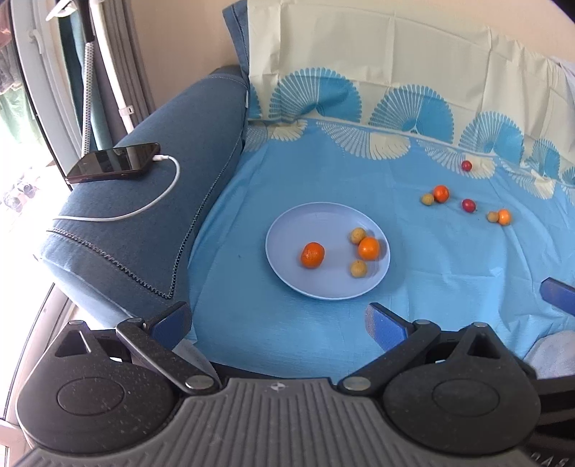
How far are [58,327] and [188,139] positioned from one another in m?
0.908

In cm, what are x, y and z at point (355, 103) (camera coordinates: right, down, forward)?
(20.6, -37.6, 64.4)

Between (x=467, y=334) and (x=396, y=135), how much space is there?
721 millimetres

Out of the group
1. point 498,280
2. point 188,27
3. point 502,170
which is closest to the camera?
point 498,280

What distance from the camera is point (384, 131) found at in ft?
2.201

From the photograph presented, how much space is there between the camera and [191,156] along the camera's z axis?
0.418 meters

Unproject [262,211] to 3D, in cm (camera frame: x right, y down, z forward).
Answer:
(-3.4, -5.5, 49.6)

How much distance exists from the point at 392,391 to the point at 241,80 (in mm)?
790

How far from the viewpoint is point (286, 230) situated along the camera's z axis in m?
0.445

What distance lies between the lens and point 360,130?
2.174 ft

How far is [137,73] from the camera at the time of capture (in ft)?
2.530

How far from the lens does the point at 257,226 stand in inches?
18.49

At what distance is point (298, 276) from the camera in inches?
15.40

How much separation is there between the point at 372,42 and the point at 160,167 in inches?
24.15

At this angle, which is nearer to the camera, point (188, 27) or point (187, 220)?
point (187, 220)

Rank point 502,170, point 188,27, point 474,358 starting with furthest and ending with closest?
point 188,27 → point 502,170 → point 474,358

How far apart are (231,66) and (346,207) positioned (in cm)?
65.4

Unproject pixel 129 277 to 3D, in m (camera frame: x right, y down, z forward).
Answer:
(-0.174, 0.041, 0.270)

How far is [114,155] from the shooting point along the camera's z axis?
34.3cm

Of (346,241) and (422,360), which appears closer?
(422,360)

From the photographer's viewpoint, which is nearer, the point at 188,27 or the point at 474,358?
the point at 474,358

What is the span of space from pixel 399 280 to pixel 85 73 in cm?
89.4

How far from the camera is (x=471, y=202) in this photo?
472 millimetres
